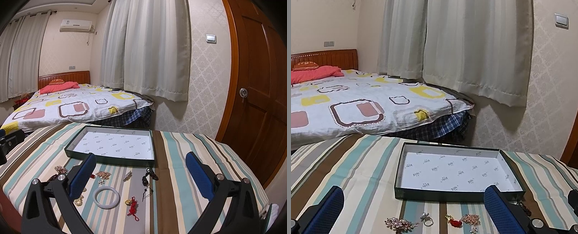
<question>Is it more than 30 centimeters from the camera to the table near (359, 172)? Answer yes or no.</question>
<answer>Yes</answer>
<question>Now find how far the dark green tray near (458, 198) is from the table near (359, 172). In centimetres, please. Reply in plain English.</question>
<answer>Around 26.5 centimeters, point to point.</answer>
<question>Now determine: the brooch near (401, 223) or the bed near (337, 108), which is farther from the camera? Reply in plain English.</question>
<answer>The bed, by depth.</answer>
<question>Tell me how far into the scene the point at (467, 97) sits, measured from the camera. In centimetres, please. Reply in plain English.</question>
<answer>The depth is 124.9 centimeters.</answer>
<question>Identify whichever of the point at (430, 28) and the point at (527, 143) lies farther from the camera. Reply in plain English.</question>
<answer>I'd go with the point at (430, 28).</answer>
